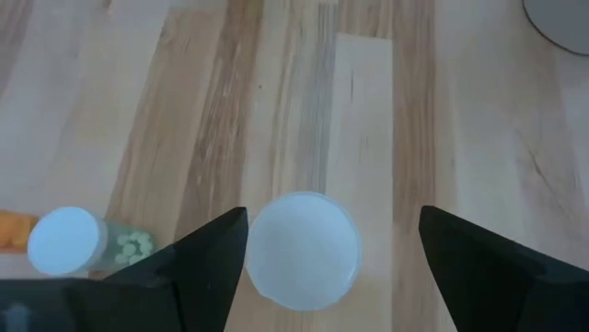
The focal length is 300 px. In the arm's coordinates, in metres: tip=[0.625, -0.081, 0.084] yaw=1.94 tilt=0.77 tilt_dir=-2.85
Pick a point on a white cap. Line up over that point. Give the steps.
White cap: pixel (66, 247)
Going straight down, the gripper lands at: (321, 222)
Offset right in the image ≈ -0.098 m
Offset up in the image ≈ -0.010 m
Image right, in the arm's axes = (cos(yaw), sin(yaw)) = (cos(1.94), sin(1.94)) = (-0.361, 0.933)
Image up, in the arm's axes = (-sin(yaw), cos(yaw)) = (-0.933, -0.361)
Move = offset right × image right + offset up × image up = -0.098 × (-0.361, 0.933) + (-0.010) × (-0.933, -0.361) = (0.045, -0.088) m
New position = tip + move = (0.625, -0.081) + (0.045, -0.088) = (0.670, -0.169) m
Length of the move = √(0.045² + (-0.088)²) = 0.099 m
Lined up already (within 0.02 m)? 0.099 ≥ 0.02, so no
